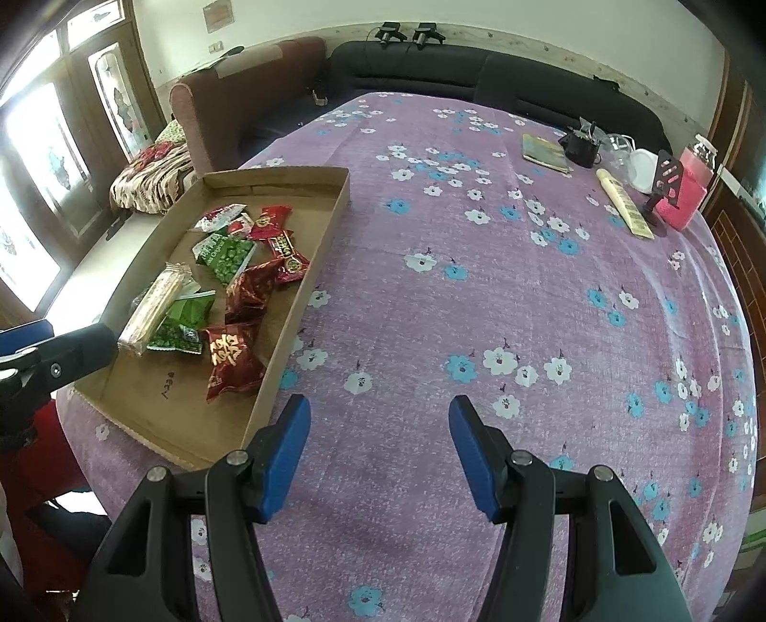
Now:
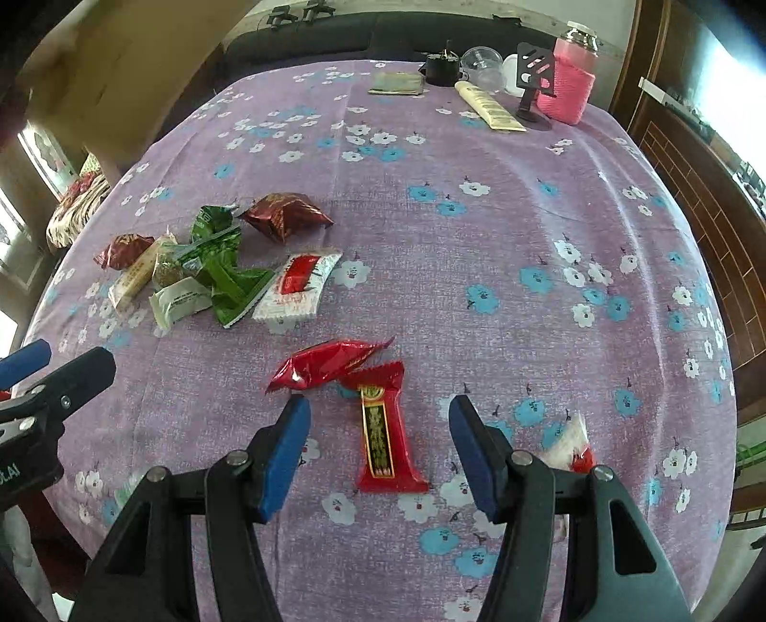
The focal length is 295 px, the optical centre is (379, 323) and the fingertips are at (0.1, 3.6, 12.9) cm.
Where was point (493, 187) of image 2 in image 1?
[640, 301]
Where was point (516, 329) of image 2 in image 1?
[651, 430]
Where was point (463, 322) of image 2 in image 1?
[625, 422]
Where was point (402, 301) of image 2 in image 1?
[592, 401]
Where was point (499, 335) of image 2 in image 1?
[642, 434]
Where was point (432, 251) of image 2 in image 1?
[609, 359]
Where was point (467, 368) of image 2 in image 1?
[624, 457]
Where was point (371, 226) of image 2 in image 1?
[566, 324]
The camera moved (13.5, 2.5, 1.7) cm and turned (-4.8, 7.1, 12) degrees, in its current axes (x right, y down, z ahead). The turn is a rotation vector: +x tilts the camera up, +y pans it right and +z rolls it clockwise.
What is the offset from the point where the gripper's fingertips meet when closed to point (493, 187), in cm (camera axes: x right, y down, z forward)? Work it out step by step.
In image 1: (640, 301)
Lens distortion: too large to triangulate
Depth by eye: about 23.2 cm
Right of the camera: about 10.3 cm
Down from the camera: about -12.3 cm
Offset = (right, down, depth) - fingertips = (10.3, -12.3, 23.2) - (0.1, 3.6, 12.9) = (10.2, -15.9, 10.3) cm
Between the fingers? no
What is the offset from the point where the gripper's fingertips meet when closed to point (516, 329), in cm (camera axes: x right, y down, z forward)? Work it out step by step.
In image 1: (651, 430)
Lens distortion: too large to triangulate
Depth by eye: about 17.2 cm
Right of the camera: about 8.6 cm
Down from the camera: about 0.4 cm
Offset = (right, down, depth) - fingertips = (8.6, 0.4, 17.2) - (0.1, 3.6, 12.9) = (8.5, -3.2, 4.3) cm
Between the fingers? no
